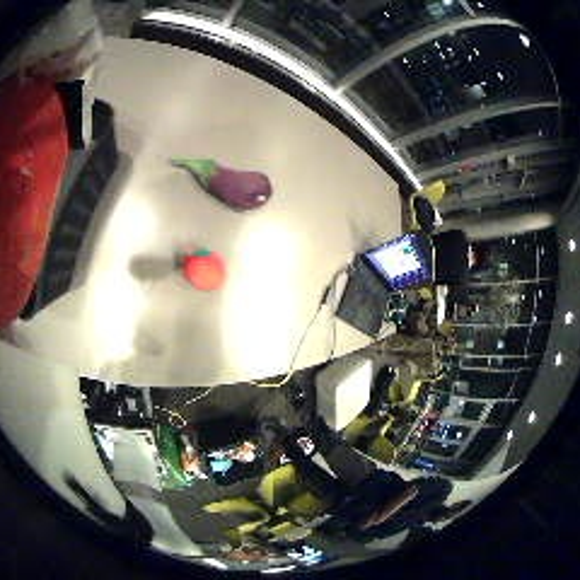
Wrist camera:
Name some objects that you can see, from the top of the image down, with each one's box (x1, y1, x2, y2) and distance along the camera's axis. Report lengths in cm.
- purple eggplant: [172, 160, 273, 210], 36.5 cm
- laptop: [336, 232, 433, 336], 69.8 cm
- large red object: [184, 251, 227, 290], 31.9 cm

